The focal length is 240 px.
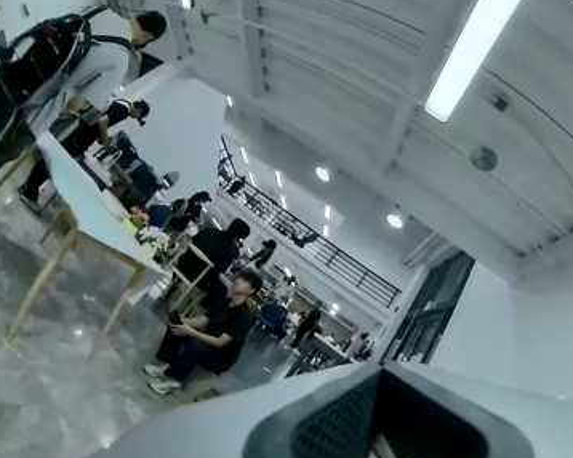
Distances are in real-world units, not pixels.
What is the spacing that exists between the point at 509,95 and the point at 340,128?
1.458 meters

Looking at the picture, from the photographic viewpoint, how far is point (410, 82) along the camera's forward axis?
4.059 ft

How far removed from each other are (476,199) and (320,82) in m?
1.641

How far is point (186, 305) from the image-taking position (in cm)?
206.9

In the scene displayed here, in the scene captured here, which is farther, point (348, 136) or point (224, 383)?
point (348, 136)

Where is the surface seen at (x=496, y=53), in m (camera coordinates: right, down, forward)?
(1.008, -1.010, 0.825)

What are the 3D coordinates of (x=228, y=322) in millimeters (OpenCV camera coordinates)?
(-420, 621, 1652)

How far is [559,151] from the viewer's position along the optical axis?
819 mm

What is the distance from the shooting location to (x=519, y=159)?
3.523 feet

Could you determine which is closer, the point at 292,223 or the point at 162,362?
the point at 162,362

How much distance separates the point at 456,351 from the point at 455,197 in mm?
1584

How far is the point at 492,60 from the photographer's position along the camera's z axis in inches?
34.18

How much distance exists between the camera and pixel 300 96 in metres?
2.214

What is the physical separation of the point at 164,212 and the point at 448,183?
11.202ft

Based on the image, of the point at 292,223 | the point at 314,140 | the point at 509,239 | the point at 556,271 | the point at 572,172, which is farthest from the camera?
the point at 292,223

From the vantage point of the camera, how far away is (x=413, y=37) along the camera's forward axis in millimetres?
1134

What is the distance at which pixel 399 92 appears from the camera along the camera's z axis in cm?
131.8

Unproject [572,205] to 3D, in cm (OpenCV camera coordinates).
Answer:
(188.7, -23.2, 89.8)

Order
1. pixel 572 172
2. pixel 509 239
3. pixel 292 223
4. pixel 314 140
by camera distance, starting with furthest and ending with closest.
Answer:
pixel 292 223
pixel 314 140
pixel 509 239
pixel 572 172

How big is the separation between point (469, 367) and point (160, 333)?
2507mm

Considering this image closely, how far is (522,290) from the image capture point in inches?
53.46

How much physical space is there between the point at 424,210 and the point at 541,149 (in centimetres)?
106.0

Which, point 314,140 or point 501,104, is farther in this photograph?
point 314,140
